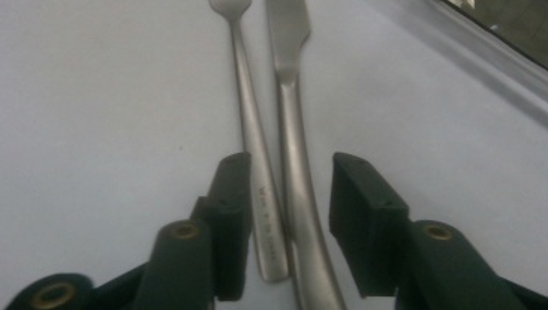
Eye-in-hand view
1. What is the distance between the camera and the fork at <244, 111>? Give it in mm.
154 mm
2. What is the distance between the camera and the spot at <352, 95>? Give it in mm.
159 mm
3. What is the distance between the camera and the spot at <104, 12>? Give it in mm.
169 mm
